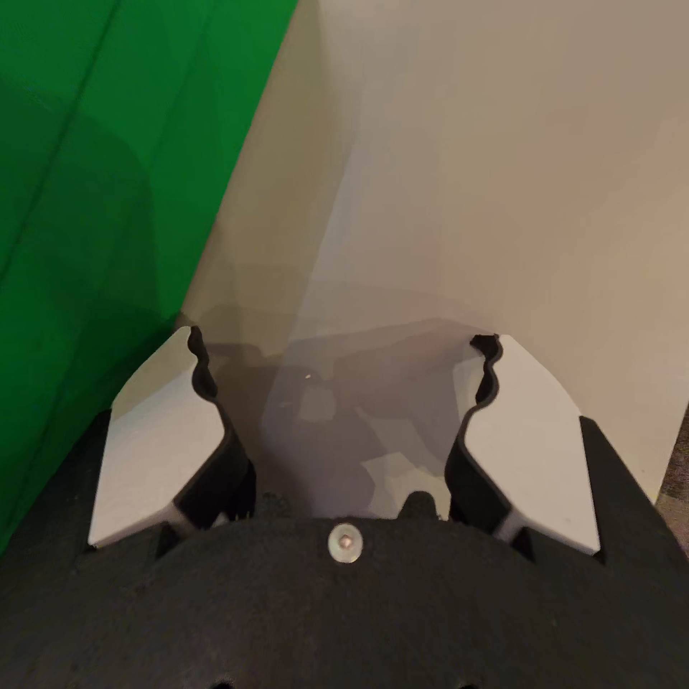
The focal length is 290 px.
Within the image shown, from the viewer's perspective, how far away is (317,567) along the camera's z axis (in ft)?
0.152

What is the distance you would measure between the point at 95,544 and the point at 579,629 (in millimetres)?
79

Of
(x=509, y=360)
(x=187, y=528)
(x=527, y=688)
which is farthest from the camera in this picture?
(x=509, y=360)

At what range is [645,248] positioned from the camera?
138 millimetres

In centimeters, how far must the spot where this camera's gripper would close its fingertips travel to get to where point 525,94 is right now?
14.6

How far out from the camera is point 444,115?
145 millimetres

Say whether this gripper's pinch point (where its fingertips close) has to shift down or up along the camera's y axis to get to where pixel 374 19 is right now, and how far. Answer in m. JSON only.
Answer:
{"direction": "up", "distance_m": 0.157}

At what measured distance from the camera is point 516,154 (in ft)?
0.469

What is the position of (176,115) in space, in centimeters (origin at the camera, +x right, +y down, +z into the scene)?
(-5.5, -7.5, 9.5)

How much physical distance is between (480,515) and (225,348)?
4.77 inches

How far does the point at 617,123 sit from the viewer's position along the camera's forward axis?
14.3cm

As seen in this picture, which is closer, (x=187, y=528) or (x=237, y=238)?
(x=187, y=528)

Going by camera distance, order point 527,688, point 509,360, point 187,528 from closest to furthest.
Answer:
1. point 527,688
2. point 187,528
3. point 509,360

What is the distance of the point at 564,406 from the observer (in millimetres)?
82

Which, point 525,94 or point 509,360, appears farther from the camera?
point 525,94

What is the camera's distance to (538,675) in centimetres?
3.7

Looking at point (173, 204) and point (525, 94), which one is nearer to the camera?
point (173, 204)

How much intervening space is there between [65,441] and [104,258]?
2.45 inches

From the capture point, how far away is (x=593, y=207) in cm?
14.0

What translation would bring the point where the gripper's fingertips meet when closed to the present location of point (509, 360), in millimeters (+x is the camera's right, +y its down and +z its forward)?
(57, 15, -43)

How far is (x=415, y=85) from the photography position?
0.478 ft

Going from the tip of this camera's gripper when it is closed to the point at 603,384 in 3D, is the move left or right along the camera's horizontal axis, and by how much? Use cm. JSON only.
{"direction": "right", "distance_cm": 12.0}

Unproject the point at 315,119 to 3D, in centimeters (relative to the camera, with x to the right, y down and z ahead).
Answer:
(-1.5, -11.3, 14.6)

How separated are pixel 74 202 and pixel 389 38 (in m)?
0.169

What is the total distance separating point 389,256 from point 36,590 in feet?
0.473

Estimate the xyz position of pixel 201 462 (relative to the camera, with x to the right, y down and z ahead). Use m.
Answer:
(-0.032, 0.027, 0.066)

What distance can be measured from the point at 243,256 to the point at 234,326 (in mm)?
35
